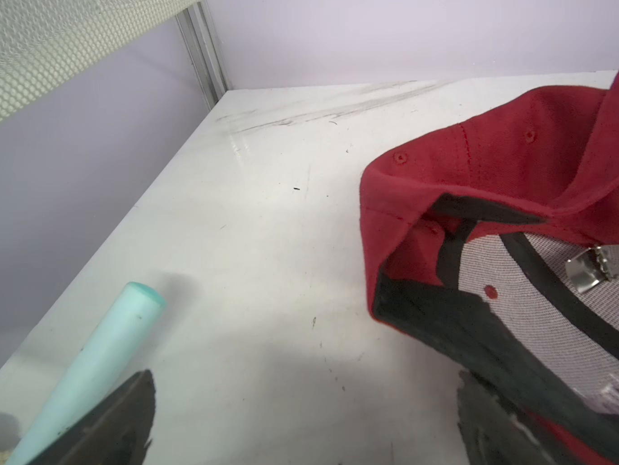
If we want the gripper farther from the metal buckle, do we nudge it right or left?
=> left
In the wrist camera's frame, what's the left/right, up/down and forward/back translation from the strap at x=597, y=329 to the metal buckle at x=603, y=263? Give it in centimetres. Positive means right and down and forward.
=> 0.8, -3.1, 0.5
